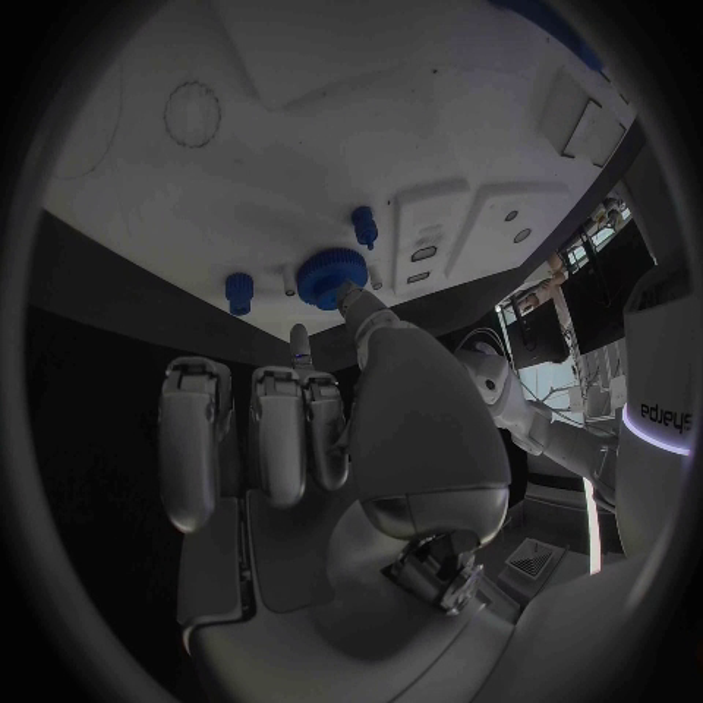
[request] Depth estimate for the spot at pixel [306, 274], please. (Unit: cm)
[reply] 13.9 cm
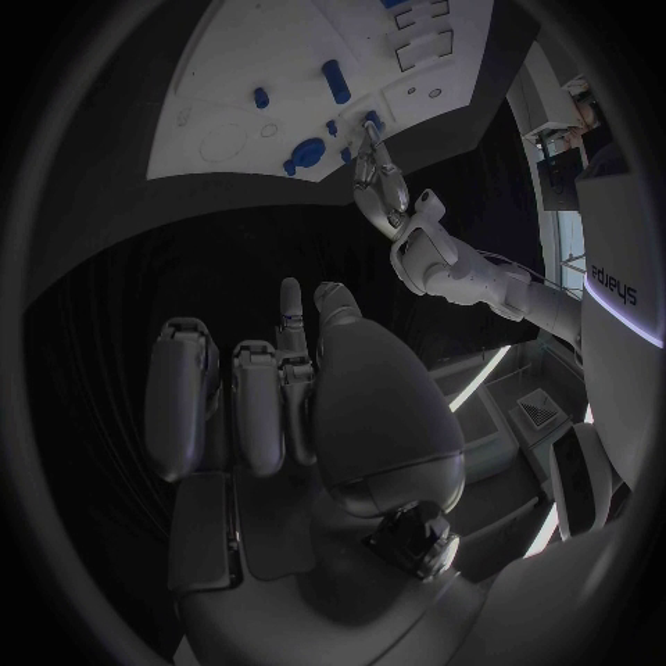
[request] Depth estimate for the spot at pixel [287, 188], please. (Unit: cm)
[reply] 39.3 cm
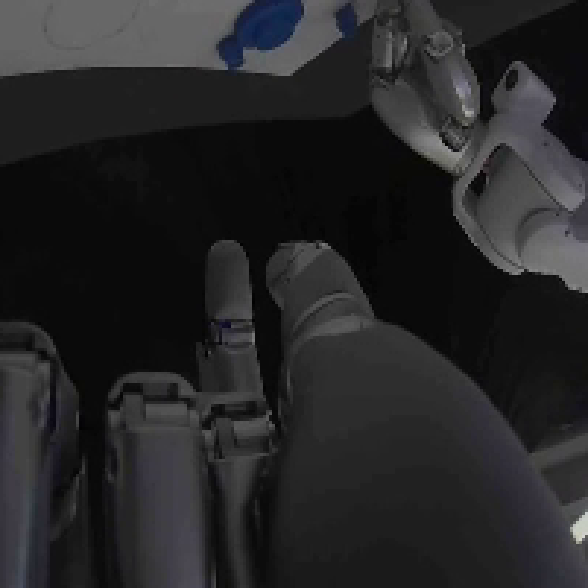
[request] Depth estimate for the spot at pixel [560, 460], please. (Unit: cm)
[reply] 237.1 cm
